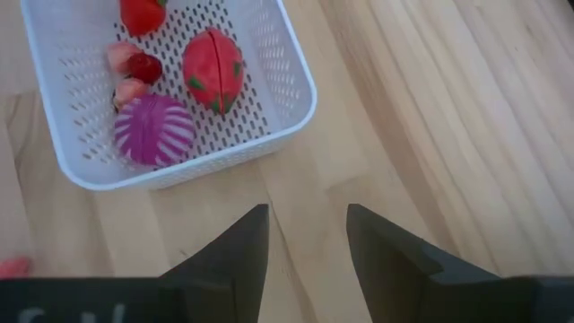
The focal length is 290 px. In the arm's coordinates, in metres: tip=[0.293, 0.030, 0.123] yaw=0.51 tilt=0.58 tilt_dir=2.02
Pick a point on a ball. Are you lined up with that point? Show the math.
Ball: pixel (154, 128)
Where the gripper would land: (289, 221)
Offset right in the picture ≈ -0.097 m
Offset up in the picture ≈ 0.061 m
Picture right, in the arm's axes = (cos(yaw), sin(yaw)) = (cos(0.51), sin(0.51)) = (0.873, 0.488)
Picture up, in the arm's axes = (-sin(yaw), cos(yaw)) = (-0.488, 0.873)
Move = offset right × picture right + offset up × picture up = -0.097 × (0.873, 0.488) + 0.061 × (-0.488, 0.873) = (-0.114, 0.006) m
Target = tip + move = (0.293, 0.030) + (-0.114, 0.006) = (0.179, 0.036) m
Distance to move = √((-0.114)² + 0.006²) = 0.114 m
Lined up (within 0.02 m)? 0.114 ≥ 0.02, so no
